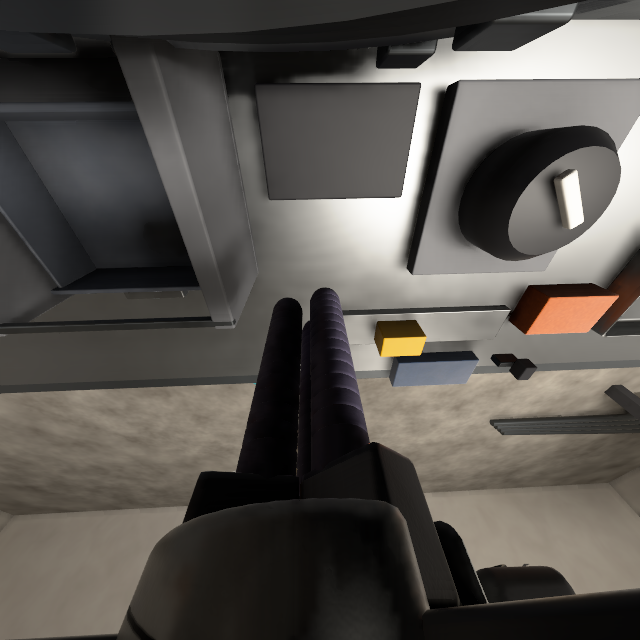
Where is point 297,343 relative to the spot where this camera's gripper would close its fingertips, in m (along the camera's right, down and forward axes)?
(-0.004, 0.018, -0.038)

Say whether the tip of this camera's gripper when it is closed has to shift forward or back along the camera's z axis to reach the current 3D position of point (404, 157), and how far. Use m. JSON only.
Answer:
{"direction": "forward", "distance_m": 0.063}

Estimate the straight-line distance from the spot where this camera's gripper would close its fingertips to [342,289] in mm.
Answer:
167

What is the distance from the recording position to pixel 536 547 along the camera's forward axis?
279.7cm

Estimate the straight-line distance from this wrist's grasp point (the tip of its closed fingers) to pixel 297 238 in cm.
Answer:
14.7

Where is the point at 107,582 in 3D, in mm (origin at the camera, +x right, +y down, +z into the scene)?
(-2433, 3005, 2610)

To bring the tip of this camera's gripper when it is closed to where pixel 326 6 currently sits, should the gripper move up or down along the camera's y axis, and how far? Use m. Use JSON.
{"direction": "up", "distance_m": 0.016}

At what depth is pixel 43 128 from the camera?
0.185 meters

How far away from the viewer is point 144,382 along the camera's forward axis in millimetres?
391

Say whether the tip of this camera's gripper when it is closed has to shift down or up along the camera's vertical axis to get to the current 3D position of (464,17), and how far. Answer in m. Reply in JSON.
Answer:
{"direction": "up", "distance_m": 0.088}

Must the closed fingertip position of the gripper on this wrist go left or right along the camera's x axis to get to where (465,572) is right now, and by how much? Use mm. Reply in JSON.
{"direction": "right", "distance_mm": 33}

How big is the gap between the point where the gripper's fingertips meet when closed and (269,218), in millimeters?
154

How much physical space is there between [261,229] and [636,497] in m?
5.676

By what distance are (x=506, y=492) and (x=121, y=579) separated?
5015mm

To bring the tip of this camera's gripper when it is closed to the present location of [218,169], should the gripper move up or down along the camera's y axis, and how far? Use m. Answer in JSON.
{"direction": "up", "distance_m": 0.101}

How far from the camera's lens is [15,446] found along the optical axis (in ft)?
6.823

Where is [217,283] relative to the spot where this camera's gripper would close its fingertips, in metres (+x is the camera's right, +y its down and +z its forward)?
(-0.067, -0.019, 0.022)

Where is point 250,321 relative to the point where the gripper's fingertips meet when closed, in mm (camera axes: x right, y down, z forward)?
(-93, 9, 184)

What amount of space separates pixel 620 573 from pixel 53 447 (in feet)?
20.316

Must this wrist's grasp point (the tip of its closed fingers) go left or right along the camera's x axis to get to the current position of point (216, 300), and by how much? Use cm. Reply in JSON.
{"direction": "left", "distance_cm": 7.1}
